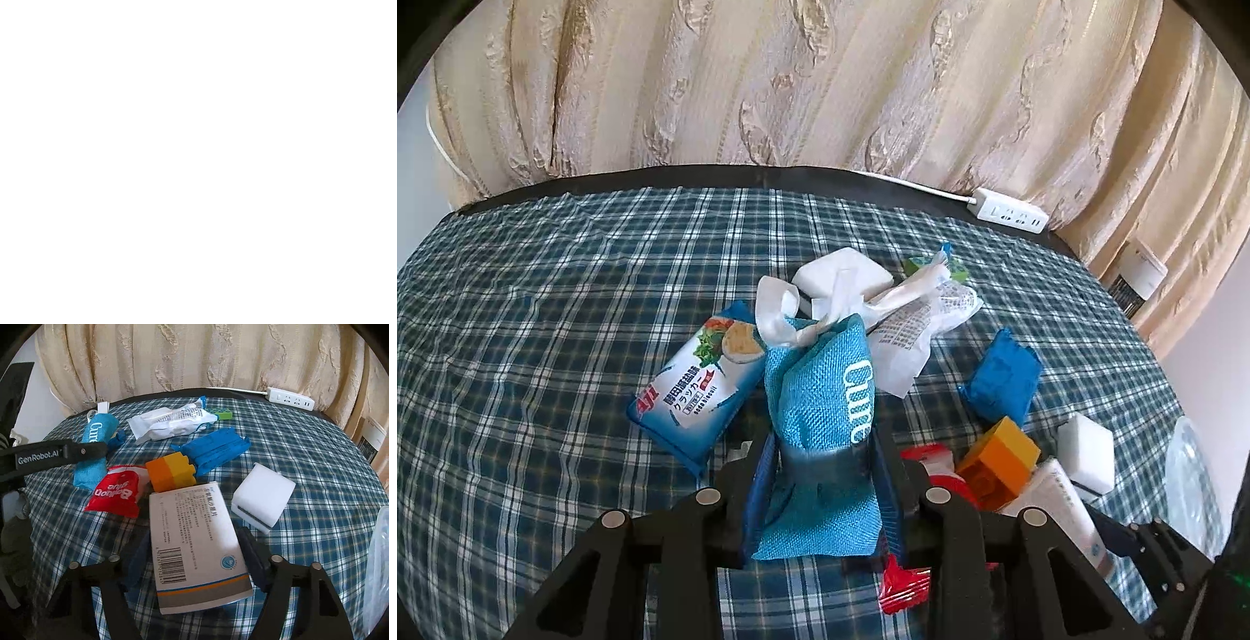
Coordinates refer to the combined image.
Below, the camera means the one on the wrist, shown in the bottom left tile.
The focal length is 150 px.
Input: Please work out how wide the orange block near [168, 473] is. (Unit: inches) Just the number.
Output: 1.6
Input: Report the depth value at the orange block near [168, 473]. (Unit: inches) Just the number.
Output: 5.2
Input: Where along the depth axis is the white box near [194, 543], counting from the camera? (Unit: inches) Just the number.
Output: 3.9
